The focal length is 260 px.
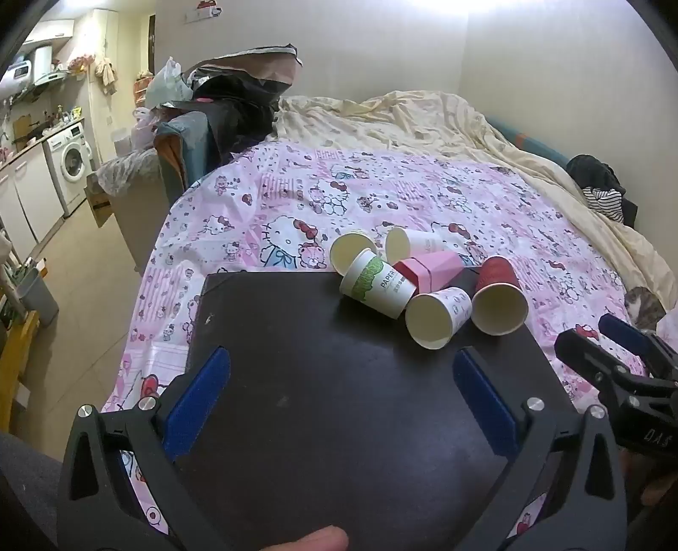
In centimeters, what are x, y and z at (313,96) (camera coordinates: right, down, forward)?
(-16.1, -112.7, 136.9)

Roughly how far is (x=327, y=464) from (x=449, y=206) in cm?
60.2

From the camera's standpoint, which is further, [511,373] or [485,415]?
[511,373]

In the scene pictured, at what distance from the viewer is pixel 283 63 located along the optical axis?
868 millimetres

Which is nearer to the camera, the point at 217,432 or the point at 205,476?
the point at 205,476

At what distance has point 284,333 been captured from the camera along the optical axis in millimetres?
308

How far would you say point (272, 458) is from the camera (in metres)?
0.20

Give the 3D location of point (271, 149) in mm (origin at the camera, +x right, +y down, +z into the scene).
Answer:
(-189, -350, 652)

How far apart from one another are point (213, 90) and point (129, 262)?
37.39 inches

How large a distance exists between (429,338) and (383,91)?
5.534 feet

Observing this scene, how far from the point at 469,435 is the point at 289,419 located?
0.20 m

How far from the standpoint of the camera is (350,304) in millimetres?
355

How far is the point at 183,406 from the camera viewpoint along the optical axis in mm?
68

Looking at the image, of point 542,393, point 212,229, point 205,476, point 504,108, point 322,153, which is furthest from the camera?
point 504,108

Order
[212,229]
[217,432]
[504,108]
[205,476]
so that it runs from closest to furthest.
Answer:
[205,476], [217,432], [212,229], [504,108]

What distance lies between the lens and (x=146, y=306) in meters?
0.32

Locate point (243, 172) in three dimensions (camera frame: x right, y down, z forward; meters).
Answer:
(-0.216, -0.232, 0.533)

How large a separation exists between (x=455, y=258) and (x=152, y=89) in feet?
4.20

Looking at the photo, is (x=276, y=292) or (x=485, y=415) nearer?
(x=485, y=415)

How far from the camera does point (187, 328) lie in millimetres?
289

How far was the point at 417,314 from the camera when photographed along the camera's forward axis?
0.31 metres

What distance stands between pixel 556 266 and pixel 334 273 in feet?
1.72

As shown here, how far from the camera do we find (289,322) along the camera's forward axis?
322mm
